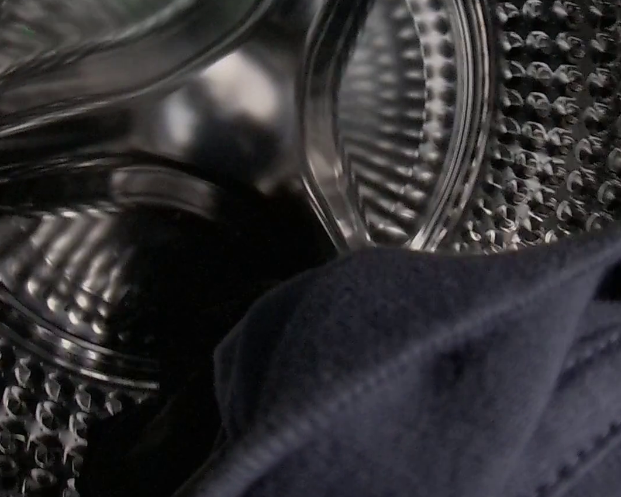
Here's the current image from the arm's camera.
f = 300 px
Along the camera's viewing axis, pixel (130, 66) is 0.132 m out.
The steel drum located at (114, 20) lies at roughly 0.122 m from the camera.
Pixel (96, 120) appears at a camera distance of 0.139 m.
